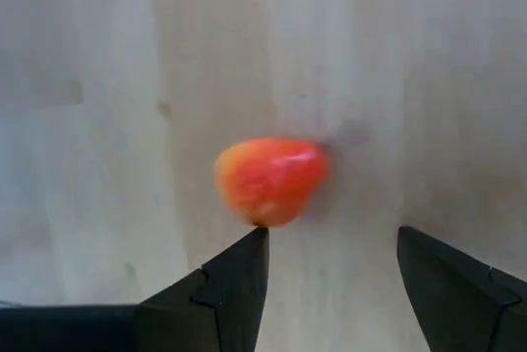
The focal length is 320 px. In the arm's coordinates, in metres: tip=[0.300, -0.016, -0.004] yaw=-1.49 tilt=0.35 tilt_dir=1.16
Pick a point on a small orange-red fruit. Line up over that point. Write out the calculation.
Small orange-red fruit: at (270, 180)
Spot straight below the gripper: (337, 227)
Error right in the picture ~ -0.016 m
Error up in the picture ~ 0.021 m
Picture right, in the arm's axes = (cos(yaw), sin(yaw)) = (cos(-1.49), sin(-1.49)) = (0.081, -0.997)
Picture up, in the arm's axes = (-sin(yaw), cos(yaw)) = (0.997, 0.081)
Move = error right * picture right + error up * picture up = -0.016 * (0.081, -0.997) + 0.021 * (0.997, 0.081) = (0.020, 0.018) m
Goal = tip + move = (0.300, -0.016) + (0.020, 0.018) = (0.320, 0.002) m
Length of the move = sqrt(0.020**2 + 0.018**2) = 0.027 m
Already lined up (within 0.02 m)? 0.027 >= 0.02, so no
